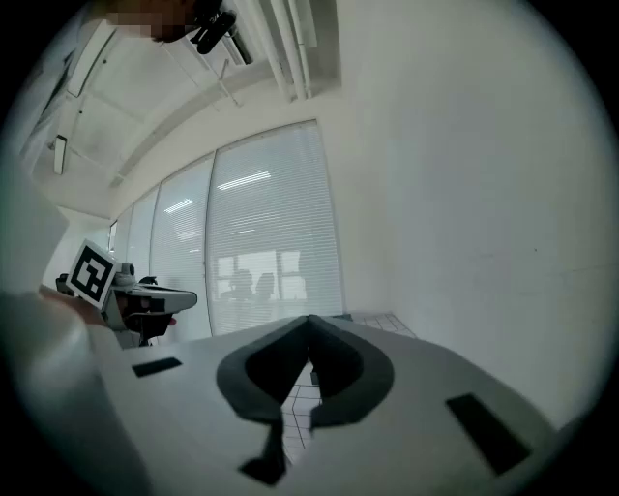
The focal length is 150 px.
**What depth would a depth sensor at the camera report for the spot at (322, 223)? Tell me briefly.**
I'd say 0.925 m.

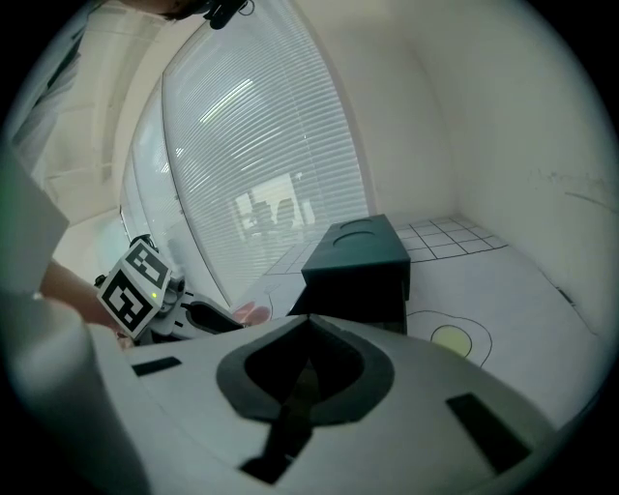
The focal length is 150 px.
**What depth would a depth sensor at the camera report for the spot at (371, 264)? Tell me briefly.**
I'd say 0.172 m.

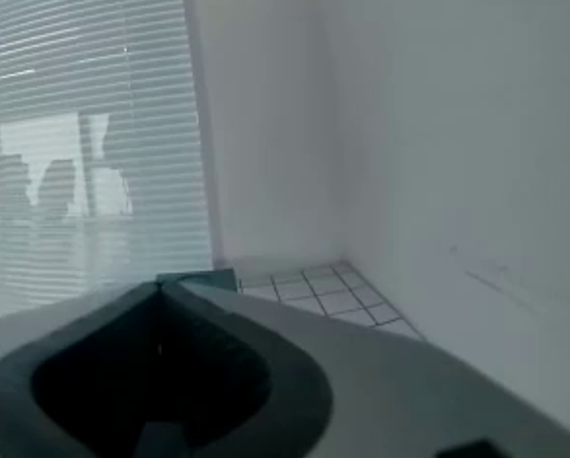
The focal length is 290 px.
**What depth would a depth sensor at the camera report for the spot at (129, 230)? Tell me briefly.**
I'd say 0.597 m.

